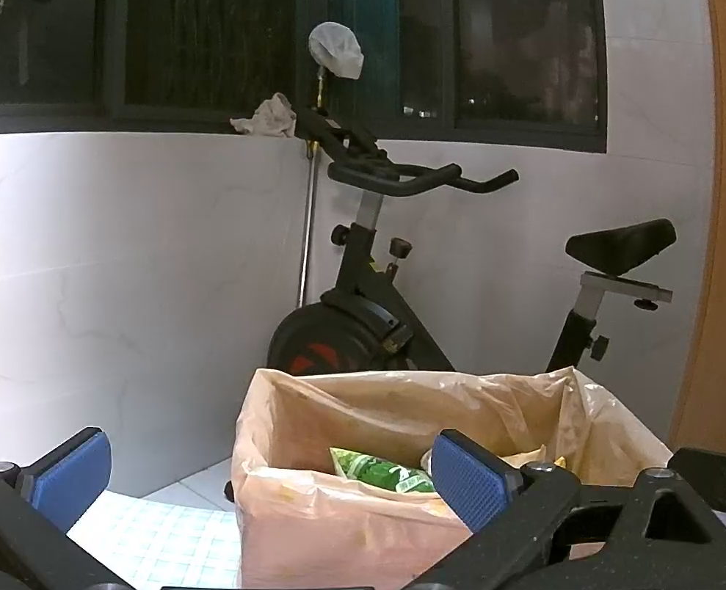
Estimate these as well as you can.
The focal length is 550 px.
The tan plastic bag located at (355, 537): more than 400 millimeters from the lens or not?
No
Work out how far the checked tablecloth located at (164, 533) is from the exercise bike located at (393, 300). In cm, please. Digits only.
88.3
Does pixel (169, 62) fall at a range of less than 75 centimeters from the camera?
No
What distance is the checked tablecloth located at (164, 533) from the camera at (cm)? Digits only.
55.4
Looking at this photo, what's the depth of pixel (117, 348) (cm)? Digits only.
123.4
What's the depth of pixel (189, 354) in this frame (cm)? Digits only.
142.5
